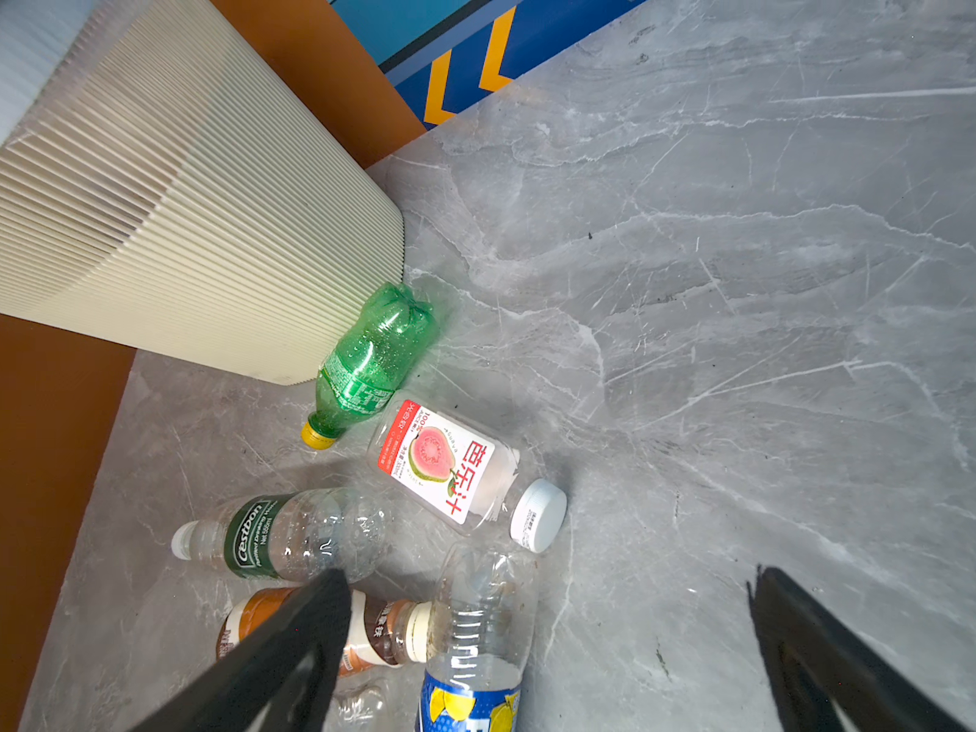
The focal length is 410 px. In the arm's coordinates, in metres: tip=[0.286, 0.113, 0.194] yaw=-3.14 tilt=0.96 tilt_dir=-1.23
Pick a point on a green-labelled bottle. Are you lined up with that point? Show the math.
Green-labelled bottle: at (374, 357)
Going straight down, the gripper lands at: (676, 562)
Offset right in the picture ≈ -0.219 m
Offset up in the picture ≈ 0.144 m
Picture right, in the arm's axes = (cos(yaw), sin(yaw)) = (cos(-3.14), sin(-3.14)) = (-1.000, -0.002)
Picture up, in the arm's axes = (-sin(yaw), cos(yaw)) = (0.002, -1.000)
Move = offset right · picture right + offset up · picture up = -0.219 · (-1.000, -0.002) + 0.144 · (0.002, -1.000) = (0.219, -0.144) m
Target = tip + move = (0.286, 0.113) + (0.219, -0.144) = (0.505, -0.031) m
Distance to move = √(0.219² + (-0.144)²) = 0.262 m
Lined up (within 0.02 m)? 0.262 ≥ 0.02, so no
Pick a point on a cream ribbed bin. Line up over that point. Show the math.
Cream ribbed bin: at (186, 227)
Going straight down, the gripper lands at: (676, 562)
Offset right in the picture ≈ -0.256 m
Offset up in the picture ≈ 0.186 m
Picture right, in the arm's axes = (cos(yaw), sin(yaw)) = (cos(-3.14), sin(-3.14)) = (-1.000, -0.002)
Picture up, in the arm's axes = (-sin(yaw), cos(yaw)) = (0.002, -1.000)
Move = offset right · picture right + offset up · picture up = -0.256 · (-1.000, -0.002) + 0.186 · (0.002, -1.000) = (0.256, -0.185) m
Target = tip + move = (0.286, 0.113) + (0.256, -0.185) = (0.542, -0.072) m
Distance to move = √(0.256² + (-0.185)²) = 0.316 m
Lined up before the move (within 0.02 m)? 0.316 ≥ 0.02, so no
